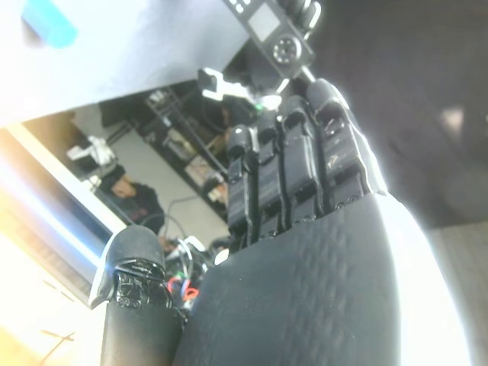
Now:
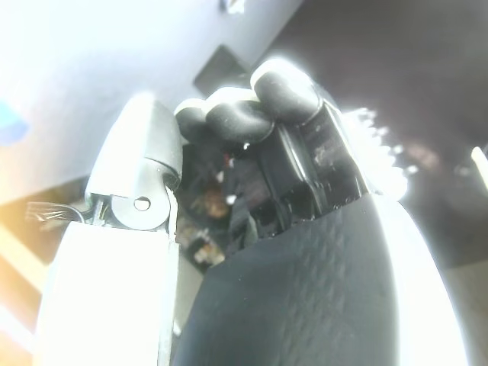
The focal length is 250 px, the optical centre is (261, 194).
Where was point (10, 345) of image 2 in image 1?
[55, 241]
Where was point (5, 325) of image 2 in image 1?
[50, 224]
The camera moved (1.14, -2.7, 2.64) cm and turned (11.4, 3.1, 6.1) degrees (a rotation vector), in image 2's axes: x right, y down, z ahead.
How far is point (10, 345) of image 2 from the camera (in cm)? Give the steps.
Same point in image 1: (55, 241)
Lens distortion: too large to triangulate
Estimated depth ≈ 38.0 cm
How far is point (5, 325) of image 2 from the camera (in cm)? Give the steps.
Same point in image 1: (50, 224)
Lens distortion: too large to triangulate
Estimated depth ≈ 39.3 cm
